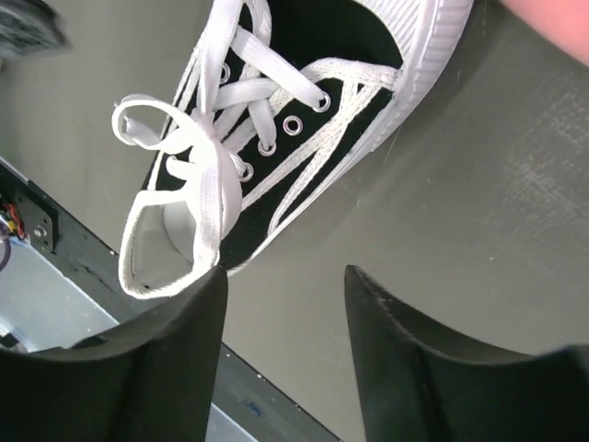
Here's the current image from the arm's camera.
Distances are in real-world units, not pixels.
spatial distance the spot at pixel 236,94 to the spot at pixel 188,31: 0.10 metres.
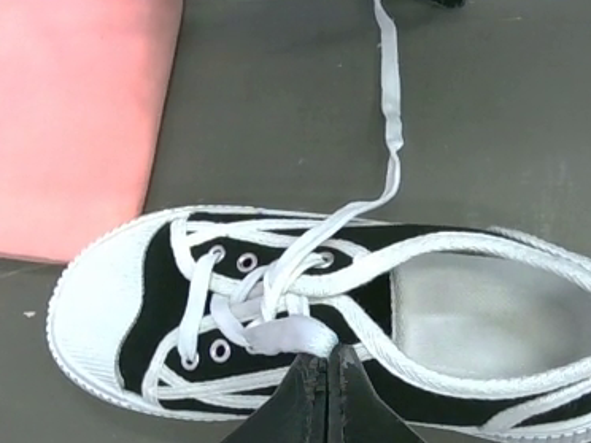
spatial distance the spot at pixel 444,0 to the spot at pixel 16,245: 0.24 metres.
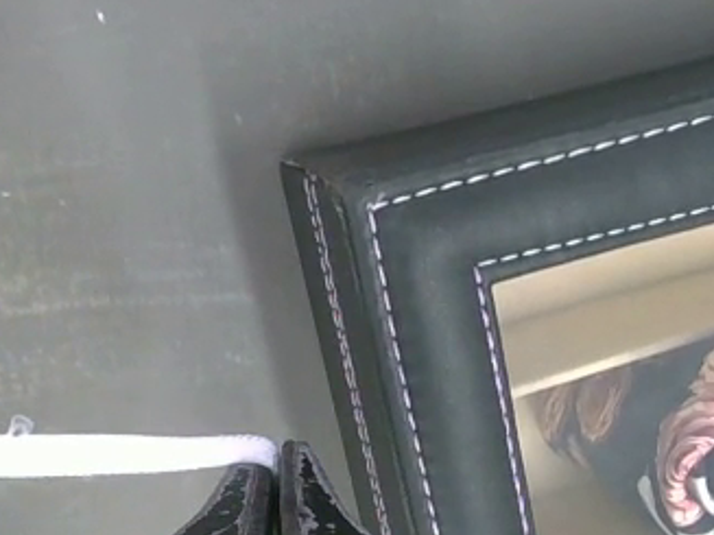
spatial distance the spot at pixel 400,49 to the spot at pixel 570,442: 0.12 metres.
